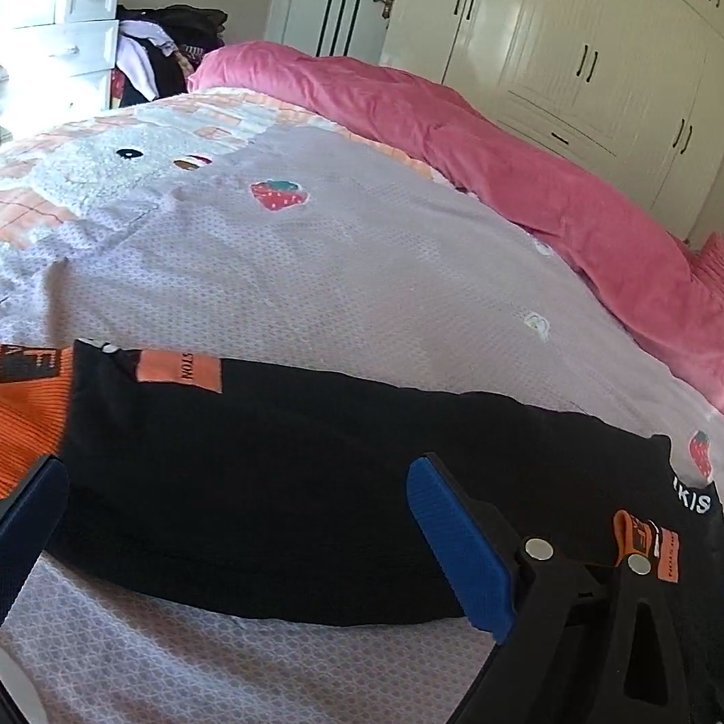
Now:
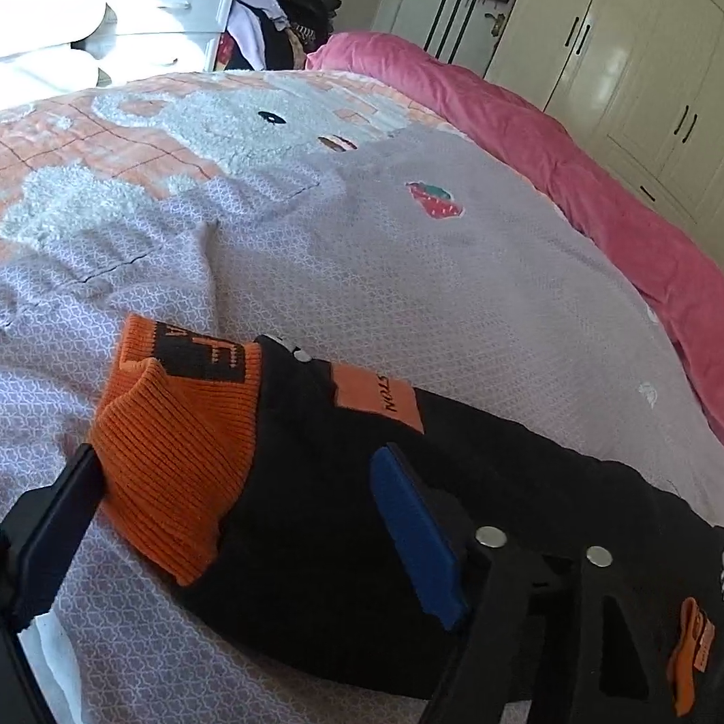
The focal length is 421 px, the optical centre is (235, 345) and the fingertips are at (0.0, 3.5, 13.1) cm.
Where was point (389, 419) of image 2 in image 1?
[185, 385]
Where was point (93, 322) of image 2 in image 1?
out of view
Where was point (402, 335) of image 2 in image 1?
[220, 318]
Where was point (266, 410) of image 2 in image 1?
[76, 393]
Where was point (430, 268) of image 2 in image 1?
[259, 256]
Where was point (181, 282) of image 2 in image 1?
[29, 313]
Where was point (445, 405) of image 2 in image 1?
[250, 368]
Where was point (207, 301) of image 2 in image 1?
[44, 323]
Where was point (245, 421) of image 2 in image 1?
[59, 403]
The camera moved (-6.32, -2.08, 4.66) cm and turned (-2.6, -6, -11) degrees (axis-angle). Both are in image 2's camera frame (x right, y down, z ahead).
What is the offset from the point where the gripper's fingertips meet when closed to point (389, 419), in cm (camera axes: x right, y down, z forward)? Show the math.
Same point in image 1: (185, 385)
Lens distortion: small
Without the rotation = (185, 385) rotated by (2.6, 6, 11) degrees = (224, 360)
Disparity in x = 224 − 389 = -165 px
Pixels from centre = 224 − 235 = -11 px
Depth = (focal length × move right − pixels from centre × move ahead) / disparity = (421 × (-6.32) − (-11) × 4.66) / (-165) = (-2660.72 − (-51.26)) / (-165) = -2609.46 / (-165) = 15.8 cm
Right of the camera ≈ 6.2 cm
Down from the camera ≈ 3.0 cm
Offset = (right, down, depth) − fingertips = (6.2, 3.0, 15.8) − (0.0, 3.5, 13.1) = (6.2, -0.5, 2.7) cm
Would the fingertips close on that exact spot? no
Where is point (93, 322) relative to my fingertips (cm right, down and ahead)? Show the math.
Same point in image 1: out of view, so can't triangulate
Estimated depth ≈ 16.0 cm
Right of the camera ≈ -5.6 cm
Down from the camera ≈ -0.9 cm
Offset = (right, down, depth) − fingertips = (-5.6, -0.9, 16.0) − (0.0, 3.5, 13.1) = (-5.6, -4.4, 2.9) cm
Would the fingertips close on that exact spot? no
